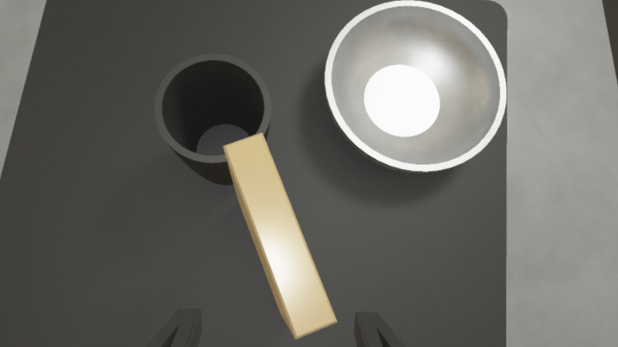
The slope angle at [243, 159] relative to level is 0°.
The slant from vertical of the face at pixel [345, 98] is 59°.
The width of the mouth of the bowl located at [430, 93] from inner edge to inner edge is 10.0 cm.
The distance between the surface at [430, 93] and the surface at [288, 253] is 18.0 cm.
